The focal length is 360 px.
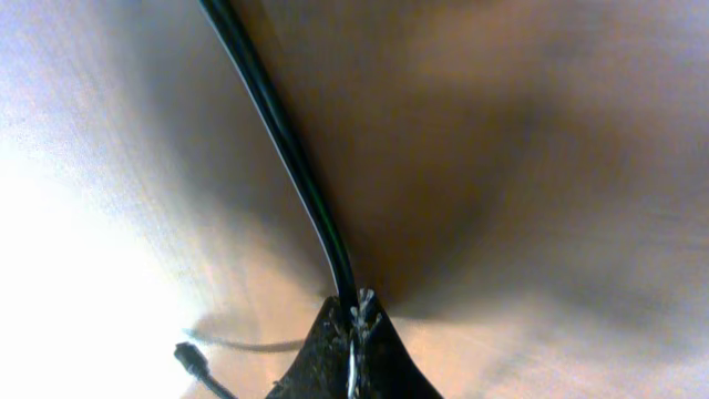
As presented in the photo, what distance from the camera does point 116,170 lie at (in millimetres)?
95

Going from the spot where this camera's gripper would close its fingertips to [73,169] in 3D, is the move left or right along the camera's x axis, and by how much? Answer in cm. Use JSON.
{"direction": "left", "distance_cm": 8.3}

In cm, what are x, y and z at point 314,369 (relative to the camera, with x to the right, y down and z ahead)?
(-0.7, 3.1, 6.4)

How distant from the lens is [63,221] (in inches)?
5.38

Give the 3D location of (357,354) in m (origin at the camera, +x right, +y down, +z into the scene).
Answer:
(0.001, 0.031, 0.070)

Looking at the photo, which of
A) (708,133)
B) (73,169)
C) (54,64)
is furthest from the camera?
(73,169)

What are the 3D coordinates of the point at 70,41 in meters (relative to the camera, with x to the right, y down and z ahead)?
(-0.056, -0.031, 0.071)

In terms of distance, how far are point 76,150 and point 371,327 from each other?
0.091m

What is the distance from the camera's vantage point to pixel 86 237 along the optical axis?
0.139 meters

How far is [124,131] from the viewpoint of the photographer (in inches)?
3.25

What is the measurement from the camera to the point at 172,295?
0.462ft

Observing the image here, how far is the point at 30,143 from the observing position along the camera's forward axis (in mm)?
104

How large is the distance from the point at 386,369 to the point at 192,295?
0.093m

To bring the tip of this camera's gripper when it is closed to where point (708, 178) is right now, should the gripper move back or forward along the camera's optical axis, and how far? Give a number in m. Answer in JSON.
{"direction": "back", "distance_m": 0.045}

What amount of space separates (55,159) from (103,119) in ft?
0.120

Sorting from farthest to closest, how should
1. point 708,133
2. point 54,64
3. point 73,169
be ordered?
point 73,169 → point 54,64 → point 708,133

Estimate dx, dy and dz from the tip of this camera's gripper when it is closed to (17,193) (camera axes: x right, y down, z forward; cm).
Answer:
(-12.9, -3.7, 4.3)

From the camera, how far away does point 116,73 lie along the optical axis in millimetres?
72

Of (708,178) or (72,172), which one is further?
(72,172)

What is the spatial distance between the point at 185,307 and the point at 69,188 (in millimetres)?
60

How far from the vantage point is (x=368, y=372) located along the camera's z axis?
0.062 metres

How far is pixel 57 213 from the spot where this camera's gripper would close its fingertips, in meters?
0.122

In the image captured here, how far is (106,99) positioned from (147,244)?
58 millimetres

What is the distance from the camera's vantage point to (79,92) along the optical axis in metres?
0.080

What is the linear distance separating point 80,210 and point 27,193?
0.096 ft

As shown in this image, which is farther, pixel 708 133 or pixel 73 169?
pixel 73 169
